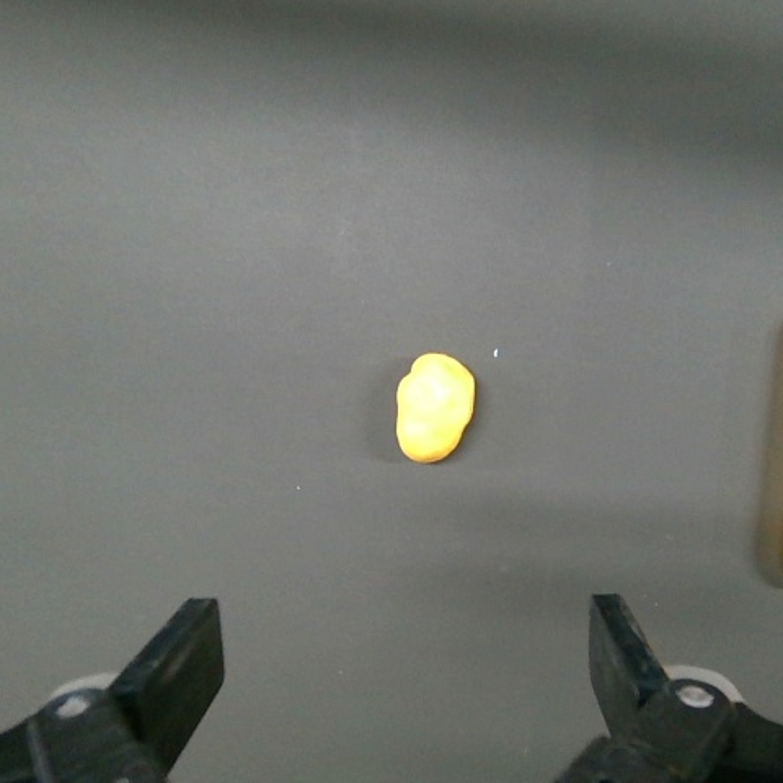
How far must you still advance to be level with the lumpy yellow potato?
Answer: 36.2cm
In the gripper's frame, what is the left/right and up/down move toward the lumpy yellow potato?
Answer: Right 0.1cm, then up 3.6cm
